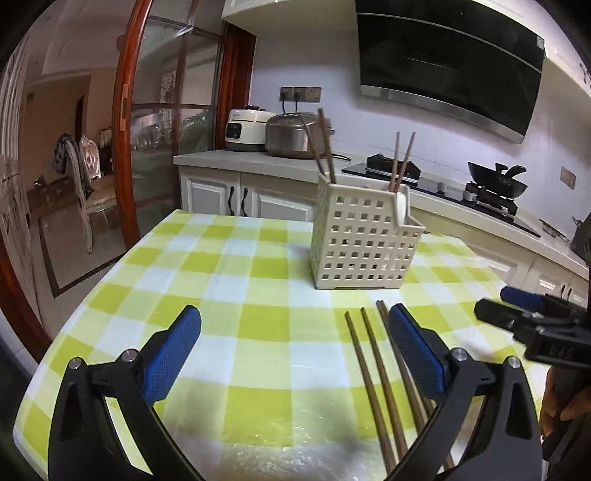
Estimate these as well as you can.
**Question:** I need to know which is nearer the camera, the surface at <237, 128> or the surface at <398, 415>. Return JSON.
**Answer:** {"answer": "surface at <398, 415>"}

**Question:** Give me the depth of the surface at <166, 287>. (Unit: cm) Return JSON.
**Answer:** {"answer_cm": 28.0}

**Question:** Work out how far the surface at <313, 68> is from the camera's viewpoint. (Unit: cm) Return JSON.
**Answer:** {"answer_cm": 102.4}

**Question:** Out of the surface at <485, 248> and the surface at <381, 128>, which is closer in? Return JSON.
**Answer:** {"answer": "surface at <485, 248>"}

**Question:** Is distance camera to the surface at <392, 410> smaller than 30 cm? Return JSON.
**Answer:** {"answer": true}

**Question:** Roughly how far is the surface at <485, 248> from the surface at <166, 287> in the actual scene in cm? Return JSON.
**Answer:** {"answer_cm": 81.1}

